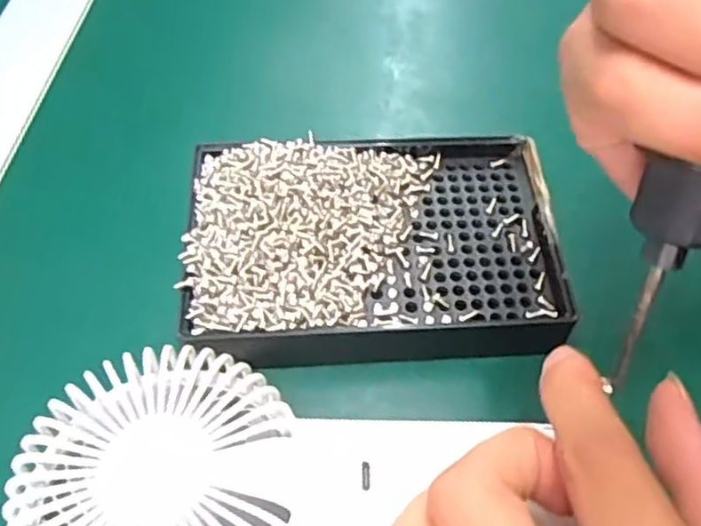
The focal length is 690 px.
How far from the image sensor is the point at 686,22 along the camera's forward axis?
0.420 ft

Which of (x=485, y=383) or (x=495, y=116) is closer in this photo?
(x=485, y=383)

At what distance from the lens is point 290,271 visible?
0.797 feet

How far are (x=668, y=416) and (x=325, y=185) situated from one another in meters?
0.14

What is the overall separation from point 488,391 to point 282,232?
3.72 inches

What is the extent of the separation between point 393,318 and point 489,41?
18.5 centimetres

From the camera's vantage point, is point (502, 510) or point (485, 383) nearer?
point (502, 510)

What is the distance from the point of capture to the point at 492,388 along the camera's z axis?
0.25 metres

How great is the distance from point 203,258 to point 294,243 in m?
0.03

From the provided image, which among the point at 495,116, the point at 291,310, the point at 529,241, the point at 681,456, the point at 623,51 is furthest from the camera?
the point at 495,116

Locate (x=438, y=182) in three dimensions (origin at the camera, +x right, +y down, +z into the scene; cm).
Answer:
(3.6, -3.3, 28.1)

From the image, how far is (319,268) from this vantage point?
0.25 m

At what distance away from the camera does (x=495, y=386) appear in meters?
0.25

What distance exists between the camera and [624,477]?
0.15 metres

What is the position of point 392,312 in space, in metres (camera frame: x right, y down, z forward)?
(0.015, 0.018, 0.247)

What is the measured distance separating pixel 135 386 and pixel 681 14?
16.9 centimetres

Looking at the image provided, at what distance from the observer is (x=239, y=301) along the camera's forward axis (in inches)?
9.27

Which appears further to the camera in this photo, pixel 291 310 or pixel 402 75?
pixel 402 75

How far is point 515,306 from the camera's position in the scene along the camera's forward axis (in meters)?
0.25

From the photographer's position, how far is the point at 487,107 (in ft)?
1.07

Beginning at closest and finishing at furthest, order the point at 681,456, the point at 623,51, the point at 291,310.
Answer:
the point at 623,51, the point at 681,456, the point at 291,310

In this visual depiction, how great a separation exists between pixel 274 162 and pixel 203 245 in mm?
44

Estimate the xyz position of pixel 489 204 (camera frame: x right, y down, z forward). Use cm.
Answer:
(5.6, -2.3, 27.5)
